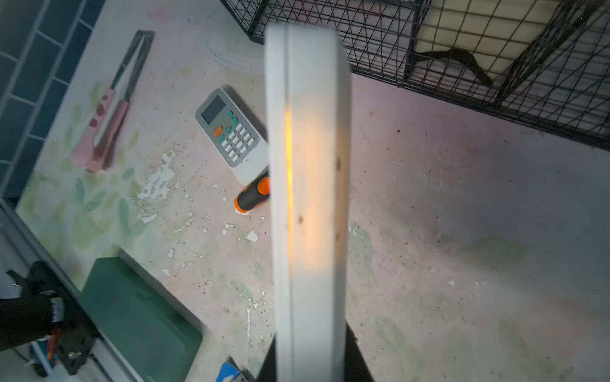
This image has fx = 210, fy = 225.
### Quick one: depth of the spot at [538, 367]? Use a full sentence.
Seen from the camera, the spot at [538, 367] lies at a depth of 0.173 m.

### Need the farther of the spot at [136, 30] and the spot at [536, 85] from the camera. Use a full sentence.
Comparing the spot at [136, 30] with the spot at [536, 85], the object at greater depth is the spot at [136, 30].

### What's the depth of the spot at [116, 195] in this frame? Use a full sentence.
From where the picture was taken, the spot at [116, 195] is about 0.348 m away.

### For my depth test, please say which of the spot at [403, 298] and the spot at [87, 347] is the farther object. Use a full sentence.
Of the spot at [403, 298] and the spot at [87, 347], the more remote from the camera is the spot at [87, 347].

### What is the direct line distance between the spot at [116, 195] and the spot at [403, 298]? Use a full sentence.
The vector from the spot at [116, 195] to the spot at [403, 298] has a length of 0.439 m.

